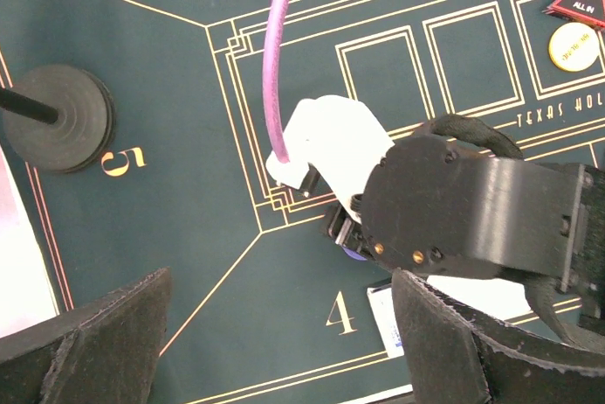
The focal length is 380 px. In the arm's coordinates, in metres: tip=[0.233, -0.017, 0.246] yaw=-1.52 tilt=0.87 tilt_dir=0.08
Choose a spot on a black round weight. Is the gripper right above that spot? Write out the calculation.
Black round weight: pixel (60, 146)
Where the gripper would land: (299, 243)
Gap right in the image ≈ -0.236 m
Gap up in the image ≈ 0.094 m
Image right, in the arm's axes = (cos(yaw), sin(yaw)) = (cos(-1.52), sin(-1.52)) = (0.051, -0.999)
Image up, in the arm's axes = (-sin(yaw), cos(yaw)) = (0.999, 0.051)
Move = gap right × image right + gap up × image up = -0.236 × (0.051, -0.999) + 0.094 × (0.999, 0.051) = (0.082, 0.241) m
Target = tip + move = (0.233, -0.017) + (0.082, 0.241) = (0.315, 0.224) m
Distance to move = √(0.082² + 0.241²) = 0.255 m
Lined up (within 0.02 m)? 0.255 ≥ 0.02, so no
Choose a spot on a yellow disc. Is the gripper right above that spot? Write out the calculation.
Yellow disc: pixel (574, 39)
Where the gripper would land: (299, 243)
Gap right in the image ≈ 0.276 m
Gap up in the image ≈ 0.205 m
Image right, in the arm's axes = (cos(yaw), sin(yaw)) = (cos(-1.52), sin(-1.52)) = (0.051, -0.999)
Image up, in the arm's axes = (-sin(yaw), cos(yaw)) = (0.999, 0.051)
Move = gap right × image right + gap up × image up = 0.276 × (0.051, -0.999) + 0.205 × (0.999, 0.051) = (0.219, -0.265) m
Target = tip + move = (0.233, -0.017) + (0.219, -0.265) = (0.452, -0.282) m
Distance to move = √(0.219² + (-0.265)²) = 0.344 m
Lined up (within 0.02 m)? 0.344 ≥ 0.02, so no
